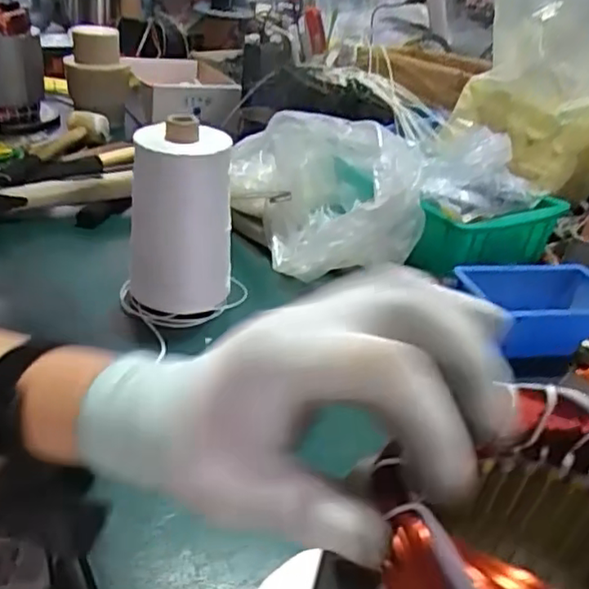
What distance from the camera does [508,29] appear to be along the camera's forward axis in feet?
3.00

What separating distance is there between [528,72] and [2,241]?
0.65 meters

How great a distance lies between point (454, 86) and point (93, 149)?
56.5 cm

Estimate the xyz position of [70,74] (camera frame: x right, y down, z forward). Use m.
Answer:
(-0.407, -0.379, 1.150)

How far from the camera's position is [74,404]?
261 mm

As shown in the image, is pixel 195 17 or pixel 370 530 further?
pixel 195 17

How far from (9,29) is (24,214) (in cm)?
46.9

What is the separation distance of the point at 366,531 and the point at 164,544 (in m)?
0.23

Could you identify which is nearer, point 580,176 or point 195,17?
point 580,176

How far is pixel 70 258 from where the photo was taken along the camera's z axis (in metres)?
0.74

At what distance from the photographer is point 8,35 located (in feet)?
3.45

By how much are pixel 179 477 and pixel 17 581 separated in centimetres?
52.3

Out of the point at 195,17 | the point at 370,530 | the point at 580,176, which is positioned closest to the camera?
the point at 370,530

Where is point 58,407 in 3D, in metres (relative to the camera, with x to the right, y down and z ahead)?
(-0.108, 0.051, 0.263)

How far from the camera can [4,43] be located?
1061 millimetres

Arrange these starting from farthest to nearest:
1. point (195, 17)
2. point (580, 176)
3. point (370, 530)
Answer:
point (195, 17), point (580, 176), point (370, 530)

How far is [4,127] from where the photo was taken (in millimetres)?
1065

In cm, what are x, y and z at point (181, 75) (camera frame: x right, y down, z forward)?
(-22.2, -39.4, 123.5)

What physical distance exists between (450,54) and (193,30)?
557 mm

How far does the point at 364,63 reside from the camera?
3.850 feet

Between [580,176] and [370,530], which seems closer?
[370,530]

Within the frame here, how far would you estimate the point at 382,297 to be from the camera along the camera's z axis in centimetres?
21.3

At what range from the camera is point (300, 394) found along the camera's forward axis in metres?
0.20
